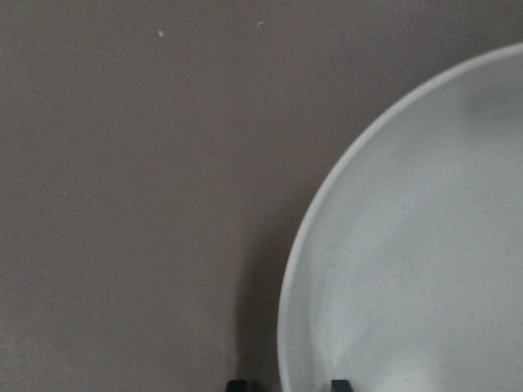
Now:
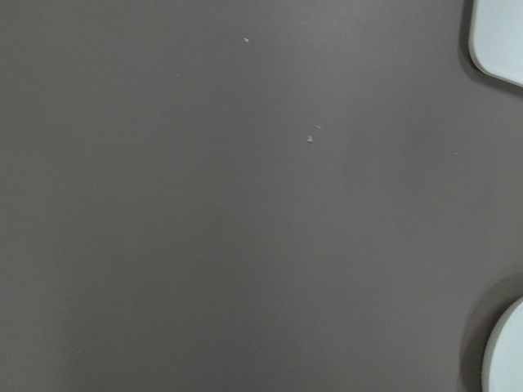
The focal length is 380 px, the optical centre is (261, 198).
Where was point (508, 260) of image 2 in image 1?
out of view
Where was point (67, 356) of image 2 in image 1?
out of view
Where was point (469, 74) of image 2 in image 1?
out of view
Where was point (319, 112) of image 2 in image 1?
out of view
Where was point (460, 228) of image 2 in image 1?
out of view
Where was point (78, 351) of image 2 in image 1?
out of view
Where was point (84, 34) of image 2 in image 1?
out of view
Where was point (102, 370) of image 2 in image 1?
out of view
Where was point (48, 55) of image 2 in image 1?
out of view
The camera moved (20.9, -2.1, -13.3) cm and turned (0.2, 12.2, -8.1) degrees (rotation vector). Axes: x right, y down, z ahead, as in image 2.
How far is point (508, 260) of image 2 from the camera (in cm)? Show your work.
In image 1: out of view, so can't triangulate
Depth by eye ≈ 47.4 cm
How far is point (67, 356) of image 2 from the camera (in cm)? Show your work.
In image 1: out of view, so can't triangulate
Depth by eye ≈ 31.4 cm
